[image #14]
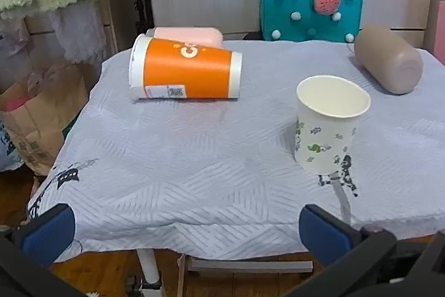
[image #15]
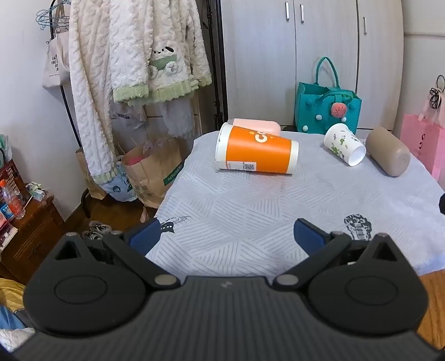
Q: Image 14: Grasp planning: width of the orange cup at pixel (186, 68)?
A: 2.8 inches.
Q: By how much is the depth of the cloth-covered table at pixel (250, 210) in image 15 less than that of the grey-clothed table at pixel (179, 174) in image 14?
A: 2.0 inches.
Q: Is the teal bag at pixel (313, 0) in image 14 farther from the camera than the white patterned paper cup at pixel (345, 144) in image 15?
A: Yes.
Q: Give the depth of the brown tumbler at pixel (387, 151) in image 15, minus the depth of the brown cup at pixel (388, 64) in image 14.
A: -3.5 inches.
